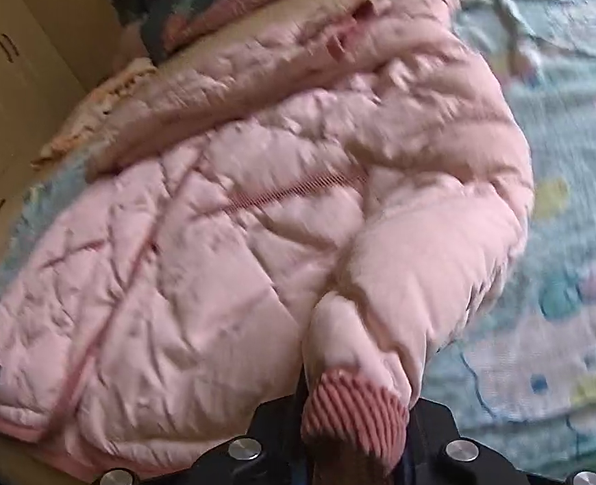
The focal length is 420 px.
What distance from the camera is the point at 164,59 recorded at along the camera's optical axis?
4.686 feet

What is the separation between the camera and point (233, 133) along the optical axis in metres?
0.40

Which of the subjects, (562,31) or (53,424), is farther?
(562,31)

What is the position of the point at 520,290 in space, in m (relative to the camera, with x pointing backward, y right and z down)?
(-0.177, 0.104, 0.022)

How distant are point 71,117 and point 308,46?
4.183 ft

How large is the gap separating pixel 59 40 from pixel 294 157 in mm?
3070

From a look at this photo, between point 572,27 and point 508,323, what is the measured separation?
1.136ft

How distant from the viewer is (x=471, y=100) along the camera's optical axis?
0.23 m

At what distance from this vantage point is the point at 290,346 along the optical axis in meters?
0.17

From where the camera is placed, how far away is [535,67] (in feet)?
0.90

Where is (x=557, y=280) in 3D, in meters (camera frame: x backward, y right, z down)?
(-0.169, 0.121, 0.017)

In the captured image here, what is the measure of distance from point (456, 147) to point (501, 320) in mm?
88

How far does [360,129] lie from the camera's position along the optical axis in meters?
0.26

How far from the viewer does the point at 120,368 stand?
22.9 centimetres

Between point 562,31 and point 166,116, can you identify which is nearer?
point 562,31

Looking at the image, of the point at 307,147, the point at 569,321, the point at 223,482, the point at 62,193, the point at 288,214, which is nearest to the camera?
the point at 223,482

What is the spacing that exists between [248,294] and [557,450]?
15.9 centimetres

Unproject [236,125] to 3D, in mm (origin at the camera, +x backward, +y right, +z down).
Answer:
(-410, -64, -117)

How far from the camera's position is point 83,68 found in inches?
101.48

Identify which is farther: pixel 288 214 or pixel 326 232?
pixel 288 214

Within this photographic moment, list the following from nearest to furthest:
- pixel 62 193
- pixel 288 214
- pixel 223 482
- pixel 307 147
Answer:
pixel 223 482, pixel 288 214, pixel 307 147, pixel 62 193

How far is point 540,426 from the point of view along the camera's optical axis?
13.2 centimetres

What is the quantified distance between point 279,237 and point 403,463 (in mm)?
171
